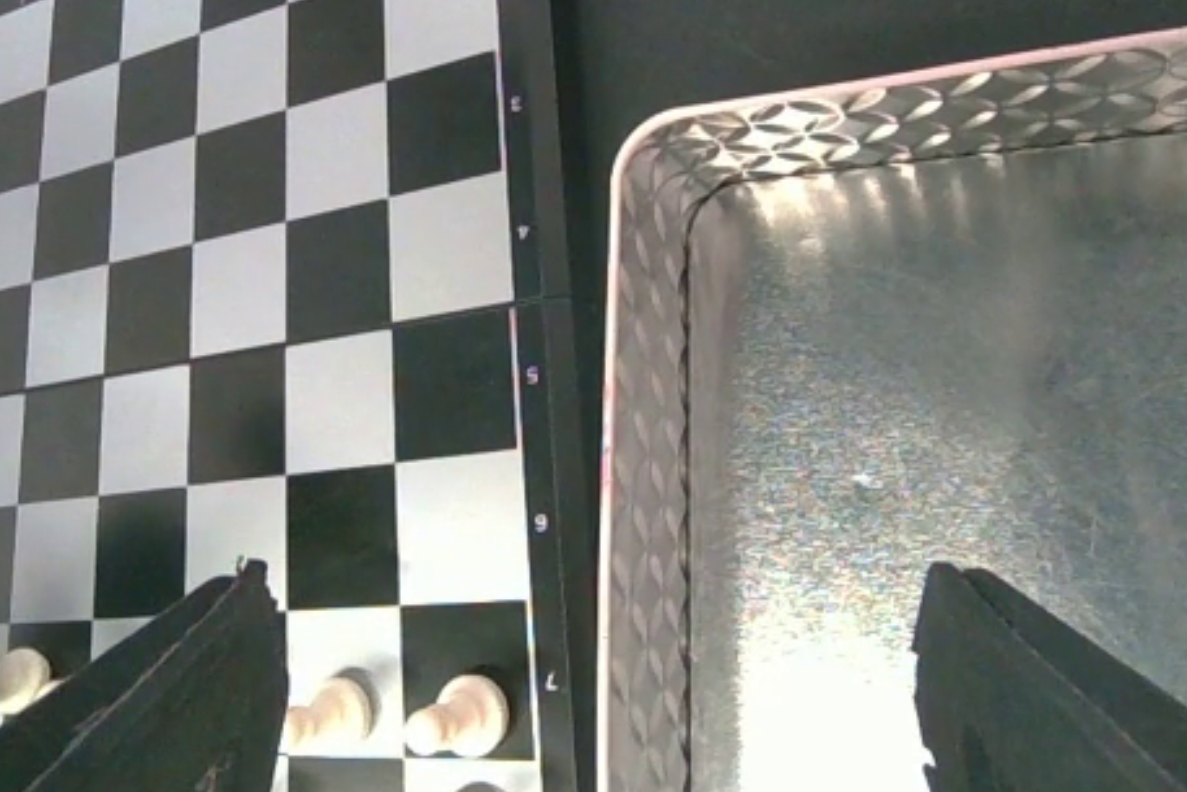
how wide the pawn near (466, 723) is? [cm] Answer in JSON.
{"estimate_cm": 1.4}
Give me the direct distance from the pawn near (466, 723) to the tray near (1050, 320). [cm] Answer in JSON.
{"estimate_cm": 13.9}
Figure out whether the board near (201, 284) or the tray near (1050, 320) is nearer the camera. Answer in JSON.
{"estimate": "tray"}
